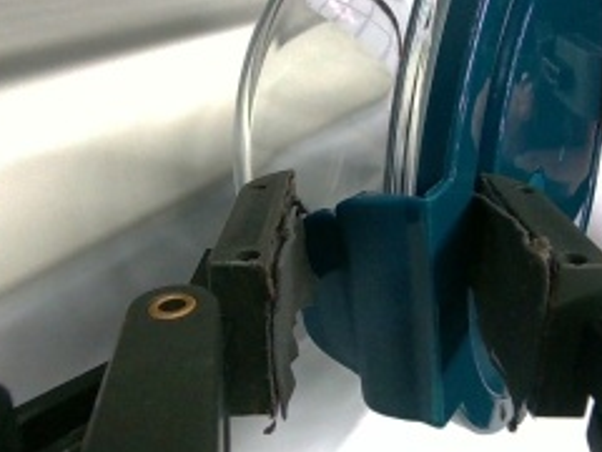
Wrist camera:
In terms of distance to the camera, which is greater: pixel x=1, y=290 or pixel x=21, y=428?
Answer: pixel x=1, y=290
In terms of distance to the camera, which is greater: pixel x=18, y=252 or pixel x=472, y=149?
Answer: pixel x=18, y=252
In terms of distance to the camera, which is greater: pixel x=319, y=269 or pixel x=568, y=405?
Answer: pixel x=319, y=269
How much distance separates the camera from pixel x=415, y=345, in metres?
Answer: 0.099
How far apart, point to point, are pixel x=319, y=269 and pixel x=18, y=252, in metres?
Answer: 0.123
